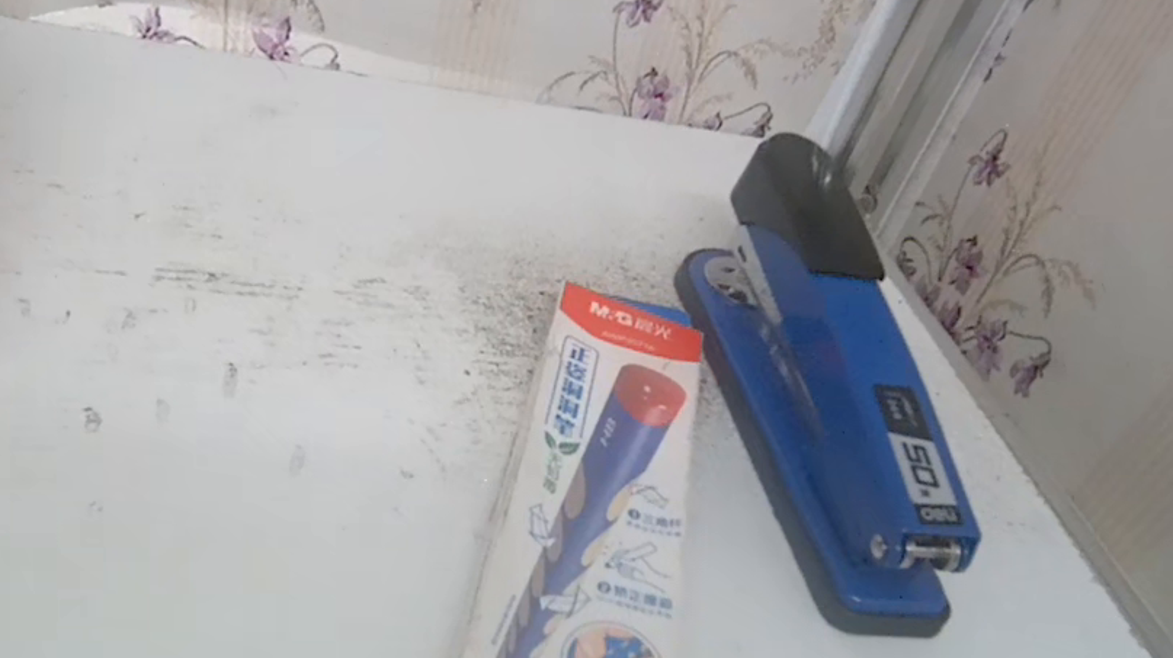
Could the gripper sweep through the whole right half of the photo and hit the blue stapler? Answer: yes
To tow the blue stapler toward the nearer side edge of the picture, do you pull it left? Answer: no
